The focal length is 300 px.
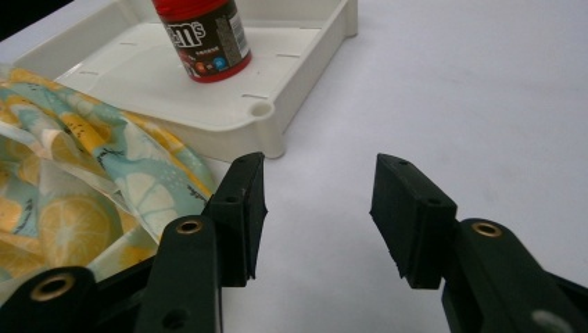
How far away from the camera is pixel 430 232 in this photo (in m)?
0.073

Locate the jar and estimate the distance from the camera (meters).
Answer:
(203, 35), 0.243 meters

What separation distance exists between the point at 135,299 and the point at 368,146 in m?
0.160

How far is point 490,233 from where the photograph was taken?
0.067m

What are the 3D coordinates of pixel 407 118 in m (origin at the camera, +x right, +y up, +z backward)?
(0.077, 0.032, -0.205)

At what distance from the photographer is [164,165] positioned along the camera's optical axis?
146mm

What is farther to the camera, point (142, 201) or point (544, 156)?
point (544, 156)

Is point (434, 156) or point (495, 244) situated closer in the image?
point (495, 244)

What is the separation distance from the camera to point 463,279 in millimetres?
67

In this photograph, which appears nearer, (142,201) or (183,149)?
(142,201)

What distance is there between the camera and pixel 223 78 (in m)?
0.275

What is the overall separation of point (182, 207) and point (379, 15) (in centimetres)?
27.9

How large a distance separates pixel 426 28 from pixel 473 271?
0.898ft

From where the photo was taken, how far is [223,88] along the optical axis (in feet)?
0.878

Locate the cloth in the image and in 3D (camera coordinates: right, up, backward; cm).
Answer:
(83, 188), at (-11.4, -1.2, -16.2)

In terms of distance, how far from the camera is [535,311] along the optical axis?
4.8 centimetres

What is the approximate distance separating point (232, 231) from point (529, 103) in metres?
0.213

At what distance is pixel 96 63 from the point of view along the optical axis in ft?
1.169

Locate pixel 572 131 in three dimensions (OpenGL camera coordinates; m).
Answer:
(0.161, 0.020, -0.174)
